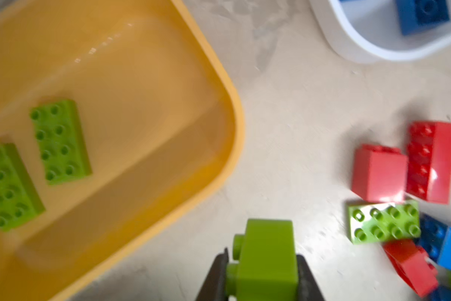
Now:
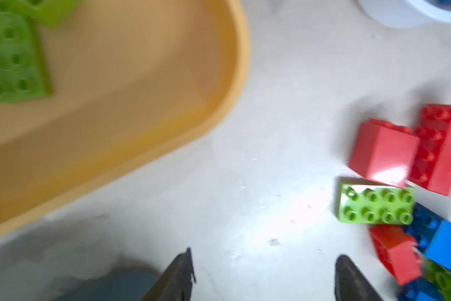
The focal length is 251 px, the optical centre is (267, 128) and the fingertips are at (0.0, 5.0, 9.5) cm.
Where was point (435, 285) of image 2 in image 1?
out of view
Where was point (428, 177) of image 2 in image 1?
[425, 189]
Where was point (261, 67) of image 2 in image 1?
[259, 117]
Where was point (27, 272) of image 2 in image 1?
out of view
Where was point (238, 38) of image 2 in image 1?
[233, 104]
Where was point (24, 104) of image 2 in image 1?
[70, 184]
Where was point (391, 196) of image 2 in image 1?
[396, 212]
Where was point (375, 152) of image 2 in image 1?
[370, 175]
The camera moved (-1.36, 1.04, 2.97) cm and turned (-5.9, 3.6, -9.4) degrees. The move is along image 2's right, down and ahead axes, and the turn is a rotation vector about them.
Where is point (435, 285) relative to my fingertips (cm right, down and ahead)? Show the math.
In image 1: out of view, so can't triangulate
Estimated depth ~ 23.0 cm
Right of the camera ~ 15.5 cm
Down from the camera ~ 13.6 cm
Offset = (right, down, depth) - fingertips = (15.5, 13.6, 23.0) - (0.0, 5.0, 9.5) = (15.5, 8.6, 13.5) cm
Between the fingers? no
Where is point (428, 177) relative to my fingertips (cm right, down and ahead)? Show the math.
In image 1: (425, 189)
Lens distortion: small
Without the rotation = (425, 189) rotated by (5.9, -3.6, 9.4) degrees = (391, 183)
Parallax in x = 391 - 428 = -37 px
Pixels from centre = 391 - 267 = 124 px
Depth = (focal length * move right - pixels from centre * move ahead) / parallax = (251 * (-1.36) - 124 * 2.97) / (-37) = (-341.36 - 368.28) / (-37) = -709.64 / (-37) = 19.2 cm
Right of the camera ~ 12.4 cm
Down from the camera ~ 3.6 cm
Offset = (right, down, depth) - fingertips = (12.4, 3.6, 19.2) - (0.0, 5.0, 9.5) = (12.4, -1.4, 9.7) cm
Between the fingers? no
